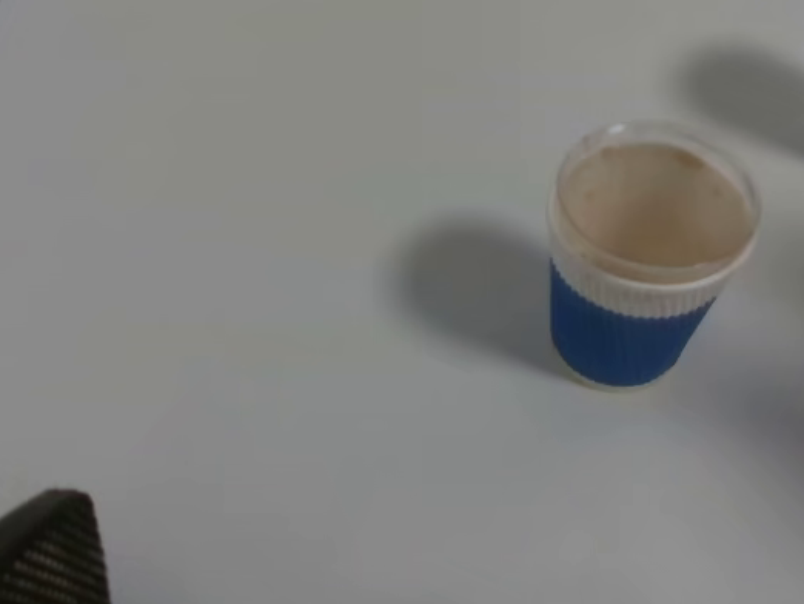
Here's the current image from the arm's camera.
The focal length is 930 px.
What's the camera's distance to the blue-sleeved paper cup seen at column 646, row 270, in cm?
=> ~32.7 centimetres
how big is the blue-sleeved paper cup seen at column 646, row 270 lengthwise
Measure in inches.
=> ~4.2 inches
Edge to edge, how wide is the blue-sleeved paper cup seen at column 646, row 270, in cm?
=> ~6.9 centimetres
